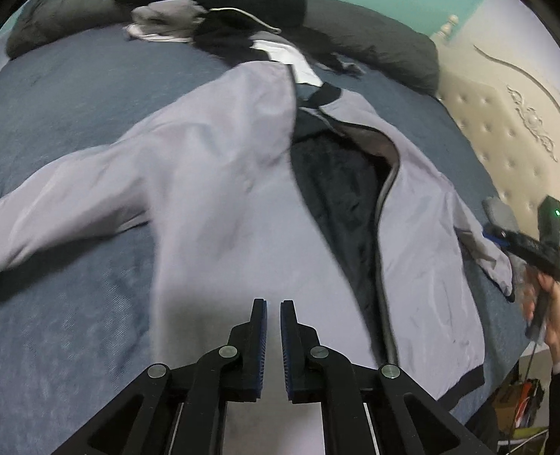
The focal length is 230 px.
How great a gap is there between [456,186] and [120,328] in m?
0.777

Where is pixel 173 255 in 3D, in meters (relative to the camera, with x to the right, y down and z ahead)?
(-0.077, 0.020, 0.154)

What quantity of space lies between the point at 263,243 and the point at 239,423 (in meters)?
0.174

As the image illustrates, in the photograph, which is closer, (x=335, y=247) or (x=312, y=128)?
(x=335, y=247)

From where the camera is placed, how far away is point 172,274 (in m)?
0.149

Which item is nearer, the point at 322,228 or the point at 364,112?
the point at 322,228

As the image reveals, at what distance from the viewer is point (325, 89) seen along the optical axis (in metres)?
0.402

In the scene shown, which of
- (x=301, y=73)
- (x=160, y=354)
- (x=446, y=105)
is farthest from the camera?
(x=446, y=105)

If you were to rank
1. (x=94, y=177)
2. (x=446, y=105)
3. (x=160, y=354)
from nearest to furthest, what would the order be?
1. (x=160, y=354)
2. (x=94, y=177)
3. (x=446, y=105)

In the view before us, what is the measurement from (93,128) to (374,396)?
14.84 inches

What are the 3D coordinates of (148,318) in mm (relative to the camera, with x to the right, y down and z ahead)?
(-113, 76, 164)

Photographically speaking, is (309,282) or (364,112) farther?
(364,112)

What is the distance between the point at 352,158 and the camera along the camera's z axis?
1.135 feet

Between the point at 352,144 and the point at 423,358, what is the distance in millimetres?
358

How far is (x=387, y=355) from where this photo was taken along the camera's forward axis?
0.743ft

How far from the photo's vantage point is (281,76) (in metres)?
0.274

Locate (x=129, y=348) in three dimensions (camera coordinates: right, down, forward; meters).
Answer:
(-0.126, 0.100, 0.145)

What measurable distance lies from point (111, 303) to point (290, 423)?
197 mm

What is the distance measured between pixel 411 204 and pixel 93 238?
442 millimetres

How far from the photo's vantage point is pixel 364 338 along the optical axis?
0.743 feet

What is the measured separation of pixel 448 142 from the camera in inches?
25.89

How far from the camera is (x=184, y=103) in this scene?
234 mm

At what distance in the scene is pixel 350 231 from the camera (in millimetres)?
278
